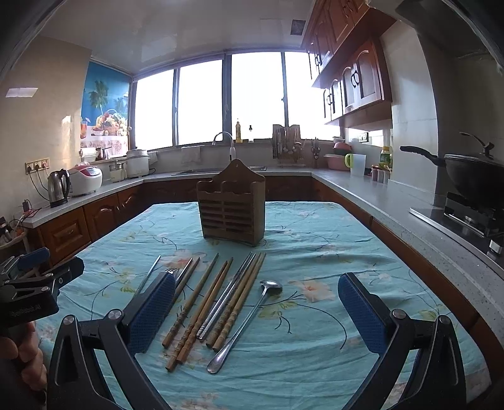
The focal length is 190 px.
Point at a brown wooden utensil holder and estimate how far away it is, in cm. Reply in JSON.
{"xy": [231, 200], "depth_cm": 41.0}
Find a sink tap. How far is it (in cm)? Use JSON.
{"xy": [231, 150], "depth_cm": 177.9}
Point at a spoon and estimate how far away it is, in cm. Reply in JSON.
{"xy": [272, 286], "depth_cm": 27.9}
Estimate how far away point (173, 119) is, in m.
1.988
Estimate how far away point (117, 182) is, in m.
1.510
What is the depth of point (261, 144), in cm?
188.4
